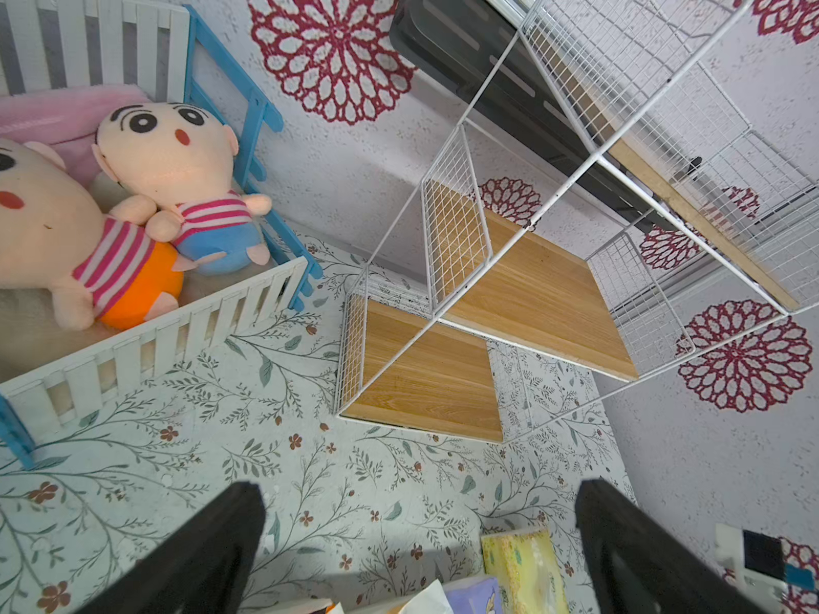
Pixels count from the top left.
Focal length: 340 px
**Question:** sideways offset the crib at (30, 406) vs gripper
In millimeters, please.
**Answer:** Probably 298 millimeters to the left.

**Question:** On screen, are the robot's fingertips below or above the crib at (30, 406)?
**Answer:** The robot's fingertips appear below the crib at (30, 406) in the photo.

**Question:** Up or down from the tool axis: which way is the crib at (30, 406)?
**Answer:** It's down in the gripper's frame.

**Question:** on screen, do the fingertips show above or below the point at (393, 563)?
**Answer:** The fingertips appear above the point at (393, 563) in the image.

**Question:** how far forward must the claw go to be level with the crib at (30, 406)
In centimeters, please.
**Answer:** 13.4 centimeters in the pointing direction.

